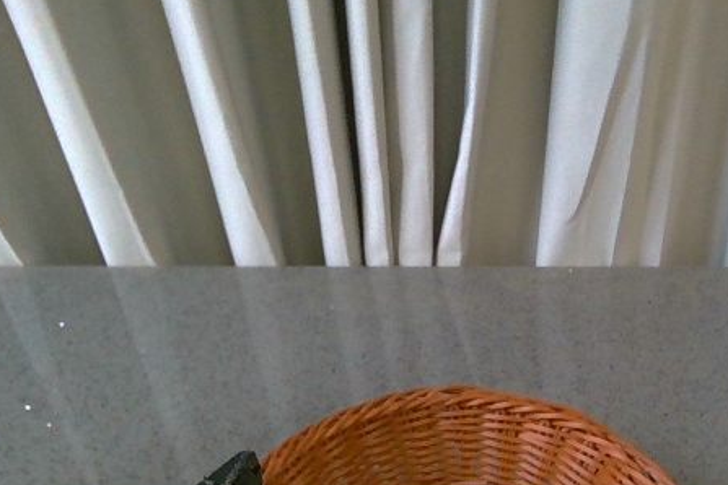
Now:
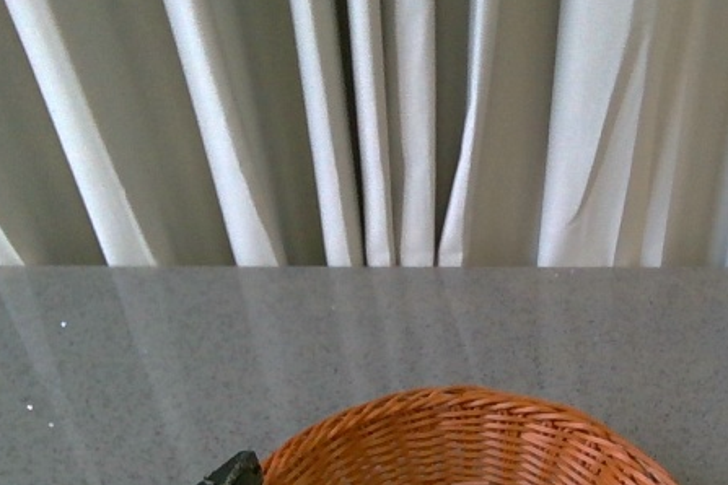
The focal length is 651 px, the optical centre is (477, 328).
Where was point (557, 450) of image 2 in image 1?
[555, 449]
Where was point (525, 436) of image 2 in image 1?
[523, 436]
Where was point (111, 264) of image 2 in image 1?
[110, 264]
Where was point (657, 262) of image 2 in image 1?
[655, 262]
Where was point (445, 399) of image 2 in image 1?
[443, 399]
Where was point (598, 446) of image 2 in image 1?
[596, 446]
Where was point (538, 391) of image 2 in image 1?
[536, 390]
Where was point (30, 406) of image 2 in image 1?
[28, 406]
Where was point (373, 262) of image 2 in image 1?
[372, 262]
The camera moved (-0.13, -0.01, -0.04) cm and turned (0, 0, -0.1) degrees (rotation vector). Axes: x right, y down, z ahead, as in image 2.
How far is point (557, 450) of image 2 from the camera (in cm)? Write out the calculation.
Match in image 1: (555, 449)
Lens distortion: small
With the camera's turn undone = (555, 449) rotated by (0, 0, 0.1) degrees = (555, 449)
Shift in x = 555 - 557 = -2 px, too small to triangulate
Estimated depth ≈ 36.1 cm
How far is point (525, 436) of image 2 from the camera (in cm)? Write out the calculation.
Match in image 1: (523, 436)
Lens distortion: small
With the camera's turn undone = (523, 436) rotated by (0, 0, 0.1) degrees = (523, 436)
Shift in x = 523 - 525 = -2 px, too small to triangulate
Estimated depth ≈ 37.0 cm
